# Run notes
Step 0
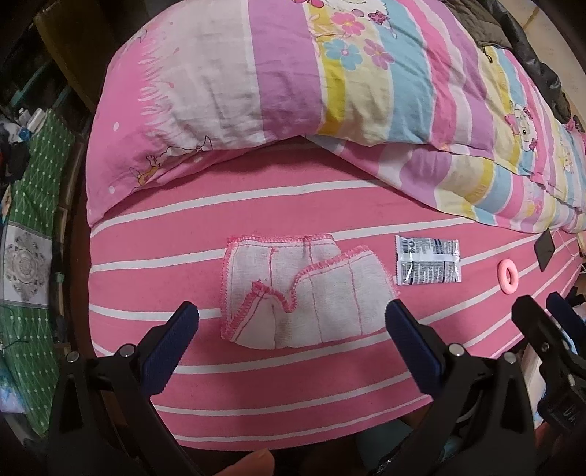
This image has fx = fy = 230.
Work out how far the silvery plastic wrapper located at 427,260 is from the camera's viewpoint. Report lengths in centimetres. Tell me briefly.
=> Estimated at 26.8 cm.
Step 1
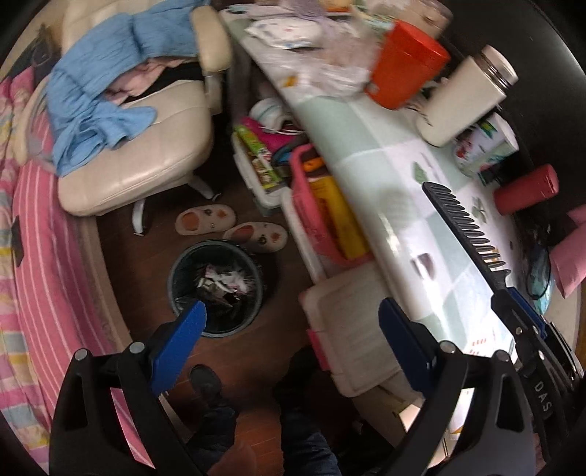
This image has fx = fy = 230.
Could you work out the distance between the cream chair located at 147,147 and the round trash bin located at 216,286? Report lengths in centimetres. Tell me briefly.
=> Best guess: 51.1 cm.
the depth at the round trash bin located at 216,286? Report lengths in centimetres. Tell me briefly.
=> Its depth is about 75.1 cm.
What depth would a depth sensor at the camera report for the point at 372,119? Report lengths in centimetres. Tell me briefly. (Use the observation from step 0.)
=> Estimated at 19.6 cm.
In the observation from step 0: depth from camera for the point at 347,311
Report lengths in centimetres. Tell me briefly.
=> Around 21.7 cm.
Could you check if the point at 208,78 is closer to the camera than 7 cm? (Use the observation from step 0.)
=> nope
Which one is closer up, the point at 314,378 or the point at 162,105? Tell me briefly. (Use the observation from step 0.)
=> That would be the point at 162,105.
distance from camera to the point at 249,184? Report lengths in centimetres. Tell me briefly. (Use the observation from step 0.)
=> Roughly 27.6 cm.
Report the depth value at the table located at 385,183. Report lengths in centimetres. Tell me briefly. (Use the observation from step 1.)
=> Depth: 24.7 cm.
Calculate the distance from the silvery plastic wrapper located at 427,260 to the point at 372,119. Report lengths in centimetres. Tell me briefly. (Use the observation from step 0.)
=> I'd say 19.7 cm.
